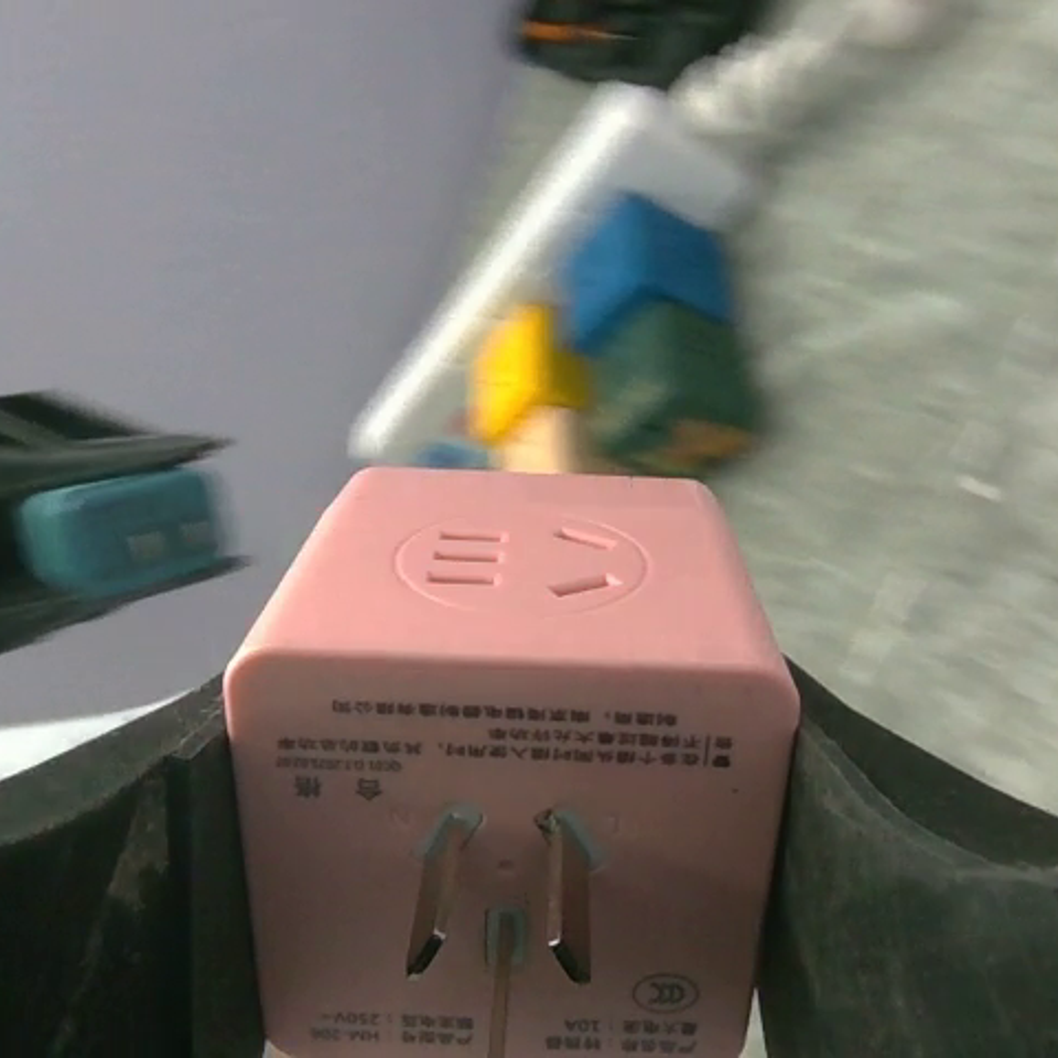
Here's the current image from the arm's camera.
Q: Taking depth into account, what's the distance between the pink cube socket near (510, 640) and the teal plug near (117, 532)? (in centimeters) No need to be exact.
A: 19 cm
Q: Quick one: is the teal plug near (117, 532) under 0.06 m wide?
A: yes
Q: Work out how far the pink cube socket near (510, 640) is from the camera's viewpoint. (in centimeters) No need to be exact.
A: 9 cm
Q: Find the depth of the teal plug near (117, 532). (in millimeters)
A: 247 mm
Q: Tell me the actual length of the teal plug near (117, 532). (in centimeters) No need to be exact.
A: 5 cm
